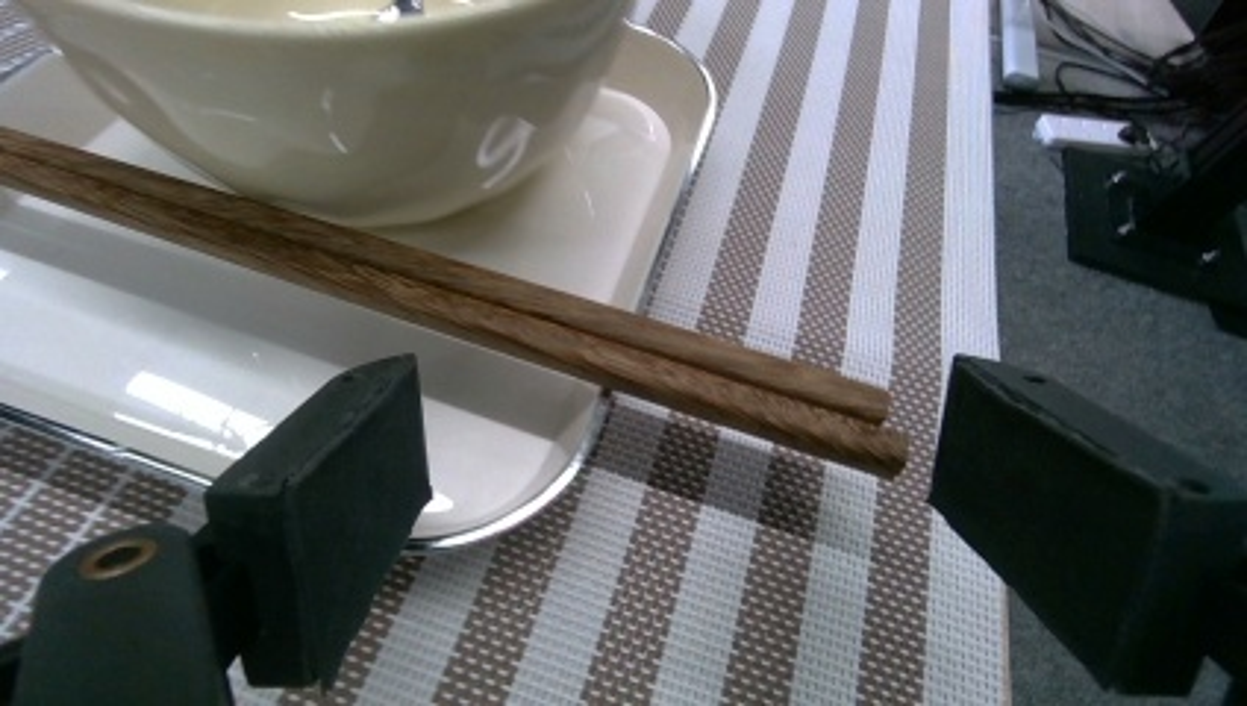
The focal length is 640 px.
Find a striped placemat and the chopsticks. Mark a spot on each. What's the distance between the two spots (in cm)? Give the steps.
Striped placemat: at (822, 222), depth: about 16.9 cm
Chopsticks: at (483, 304), depth: about 11.6 cm
Gap across the image: about 8.2 cm
Depth gap = 16.9 - 11.6 = 5.3 cm
Total distance = sqrt(gap across the image^2 + depth gap^2) = sqrt(8.2^2 + 5.3^2) = 9.8 cm
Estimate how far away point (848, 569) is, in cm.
12.0
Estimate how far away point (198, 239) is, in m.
0.120
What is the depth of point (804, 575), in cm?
11.8
